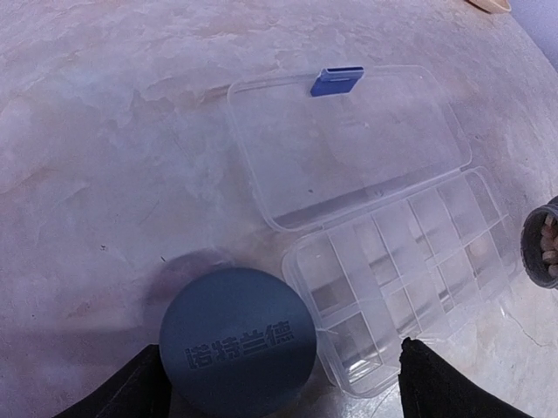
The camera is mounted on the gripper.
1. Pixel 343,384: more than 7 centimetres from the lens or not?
yes
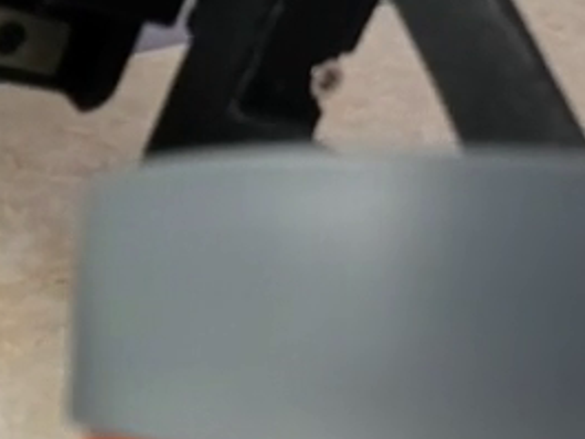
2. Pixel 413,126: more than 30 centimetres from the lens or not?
yes
